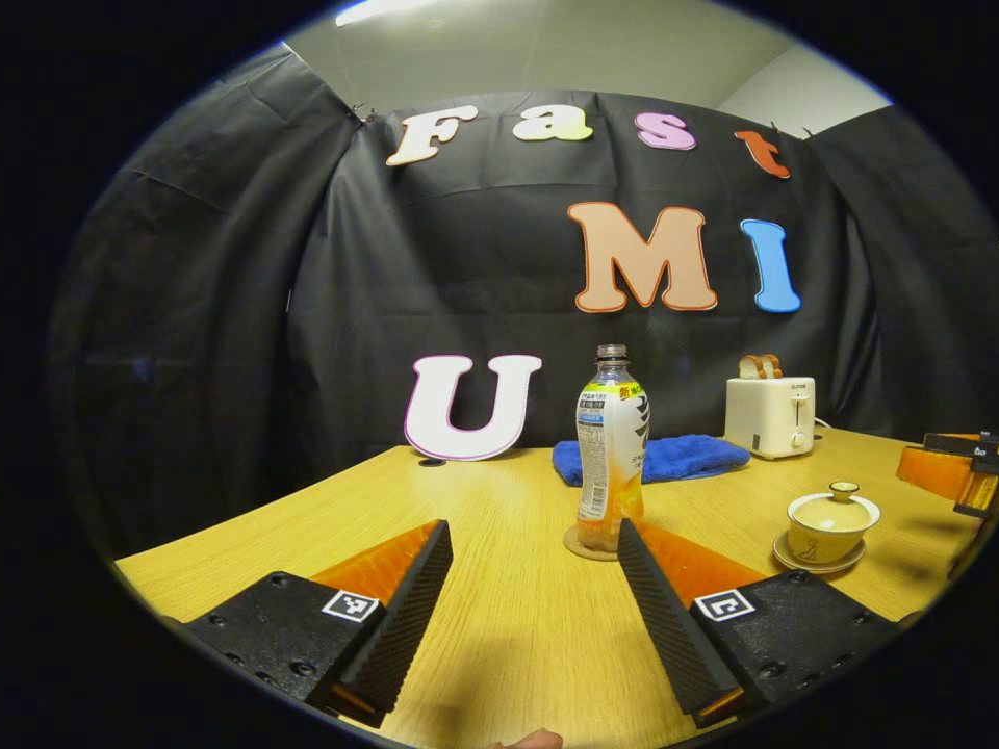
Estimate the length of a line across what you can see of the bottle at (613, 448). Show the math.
Actual size ≈ 5.4 cm
Edges: (580, 448), (645, 448)
Size in pixels = 645 - 580 = 65 px
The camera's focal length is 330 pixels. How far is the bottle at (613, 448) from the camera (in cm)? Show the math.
Depth = focal length * actual size / size in pixels = 330 * 5.4 / 65 = 27.4 cm
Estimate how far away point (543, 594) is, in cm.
20.0
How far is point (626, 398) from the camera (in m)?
0.255
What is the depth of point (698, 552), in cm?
10.2
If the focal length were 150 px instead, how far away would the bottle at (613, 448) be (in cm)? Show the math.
Depth = focal length * actual size / size in pixels = 150 * 5.4 / 65 = 12.5 cm
